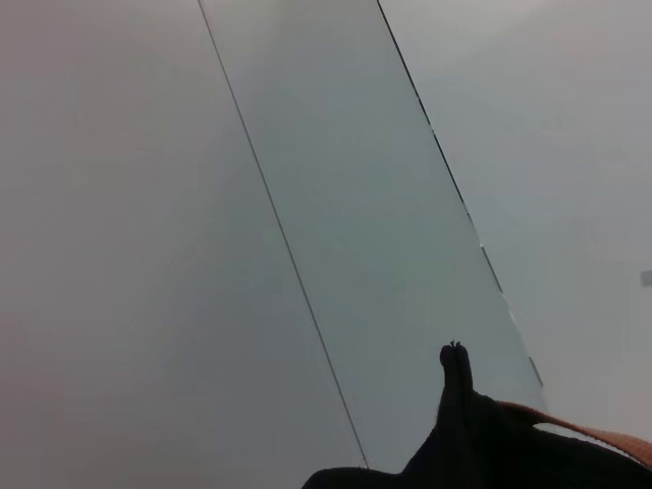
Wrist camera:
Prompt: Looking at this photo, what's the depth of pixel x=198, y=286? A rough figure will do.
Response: 55 centimetres

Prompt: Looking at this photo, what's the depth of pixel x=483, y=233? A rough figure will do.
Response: 96 centimetres

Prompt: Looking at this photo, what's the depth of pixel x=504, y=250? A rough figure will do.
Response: 94 centimetres

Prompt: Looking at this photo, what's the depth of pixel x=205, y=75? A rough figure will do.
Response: 67 centimetres

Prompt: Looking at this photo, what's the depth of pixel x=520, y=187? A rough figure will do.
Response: 92 centimetres

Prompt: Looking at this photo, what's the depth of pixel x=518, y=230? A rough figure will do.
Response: 92 centimetres

